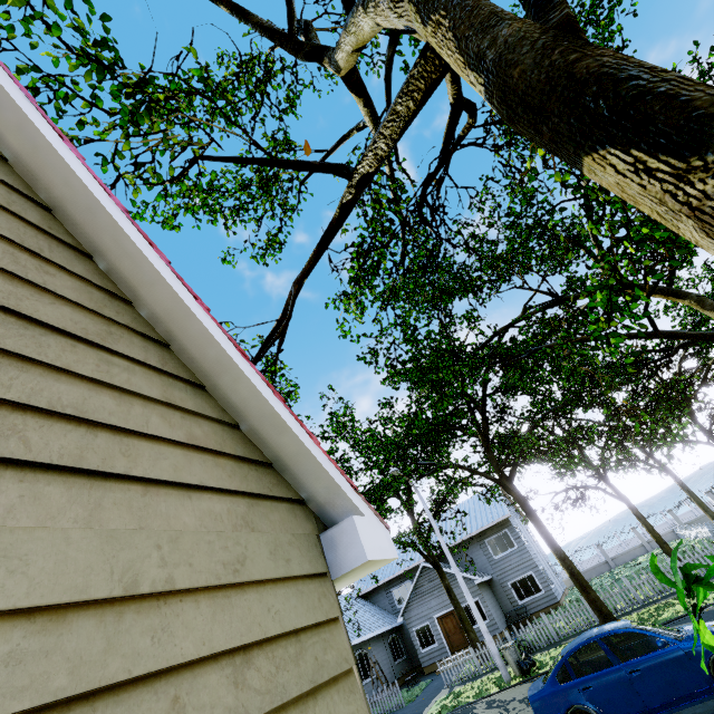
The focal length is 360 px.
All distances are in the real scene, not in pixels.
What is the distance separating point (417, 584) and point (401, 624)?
5.15 metres

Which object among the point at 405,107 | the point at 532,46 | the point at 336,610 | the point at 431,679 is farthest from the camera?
the point at 431,679

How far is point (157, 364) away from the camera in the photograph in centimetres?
223

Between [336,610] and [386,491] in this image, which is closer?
[336,610]

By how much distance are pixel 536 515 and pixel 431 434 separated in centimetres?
652

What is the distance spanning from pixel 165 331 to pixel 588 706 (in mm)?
9818

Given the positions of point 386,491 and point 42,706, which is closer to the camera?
point 42,706

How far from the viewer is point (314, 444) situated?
265cm

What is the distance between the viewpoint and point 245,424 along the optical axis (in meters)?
2.54

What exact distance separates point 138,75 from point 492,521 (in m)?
31.9

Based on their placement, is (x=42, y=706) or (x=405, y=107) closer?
(x=42, y=706)

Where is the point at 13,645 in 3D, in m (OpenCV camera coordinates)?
(-1.00, 0.84, 1.04)

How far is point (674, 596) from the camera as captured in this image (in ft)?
46.9

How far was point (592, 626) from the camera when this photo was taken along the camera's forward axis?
52.0 feet

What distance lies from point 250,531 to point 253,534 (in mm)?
27

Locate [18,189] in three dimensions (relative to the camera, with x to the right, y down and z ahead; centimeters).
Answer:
(-202, -100, 213)

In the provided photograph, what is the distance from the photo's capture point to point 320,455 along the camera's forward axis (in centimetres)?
263

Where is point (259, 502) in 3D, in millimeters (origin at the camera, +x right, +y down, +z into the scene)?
(-619, 923, 2264)

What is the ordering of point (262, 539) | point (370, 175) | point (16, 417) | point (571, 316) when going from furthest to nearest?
point (571, 316) → point (370, 175) → point (262, 539) → point (16, 417)

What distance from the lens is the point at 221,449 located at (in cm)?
225

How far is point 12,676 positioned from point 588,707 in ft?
31.8

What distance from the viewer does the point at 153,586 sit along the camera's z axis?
143cm

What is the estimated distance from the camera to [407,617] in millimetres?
25781
